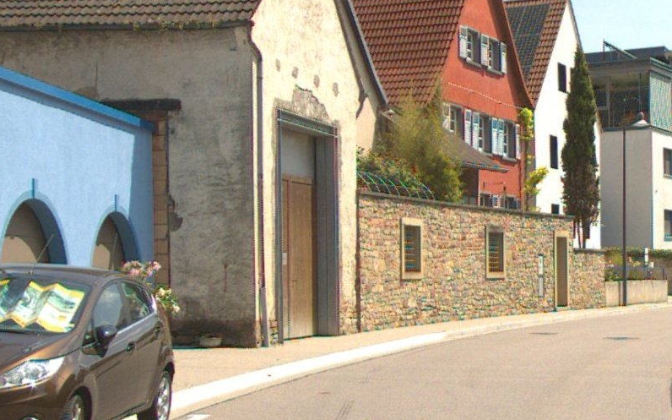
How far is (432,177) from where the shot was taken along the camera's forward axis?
35685 mm

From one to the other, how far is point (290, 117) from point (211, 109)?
2.21 metres

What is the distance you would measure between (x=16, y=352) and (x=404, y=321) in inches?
875

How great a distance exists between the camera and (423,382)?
18591 mm

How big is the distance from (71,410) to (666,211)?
57.2 meters

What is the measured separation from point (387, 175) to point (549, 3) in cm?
2138

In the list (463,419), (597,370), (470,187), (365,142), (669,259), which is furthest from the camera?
(669,259)

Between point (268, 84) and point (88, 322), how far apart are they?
14.5 meters

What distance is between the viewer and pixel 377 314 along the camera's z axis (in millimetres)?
30790

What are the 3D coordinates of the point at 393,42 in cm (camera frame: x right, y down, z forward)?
(180, -495, 4269)

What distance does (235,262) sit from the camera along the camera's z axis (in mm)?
24789

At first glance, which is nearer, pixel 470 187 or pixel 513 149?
pixel 470 187

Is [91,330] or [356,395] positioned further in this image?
[356,395]

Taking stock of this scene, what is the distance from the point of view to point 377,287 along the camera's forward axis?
30.8 metres

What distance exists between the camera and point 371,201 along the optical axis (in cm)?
3054

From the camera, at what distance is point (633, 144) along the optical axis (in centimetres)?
6334

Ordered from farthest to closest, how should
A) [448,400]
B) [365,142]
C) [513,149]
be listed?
[513,149] > [365,142] > [448,400]

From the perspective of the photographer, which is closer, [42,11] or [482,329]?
[42,11]

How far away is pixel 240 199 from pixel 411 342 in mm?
4928

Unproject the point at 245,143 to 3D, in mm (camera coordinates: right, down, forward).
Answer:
(-1592, -1121, 24799)

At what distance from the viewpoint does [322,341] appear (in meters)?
26.7

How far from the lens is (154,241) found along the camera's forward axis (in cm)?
2509

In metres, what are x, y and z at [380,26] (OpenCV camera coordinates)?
(1.41, -5.52, 43.56)
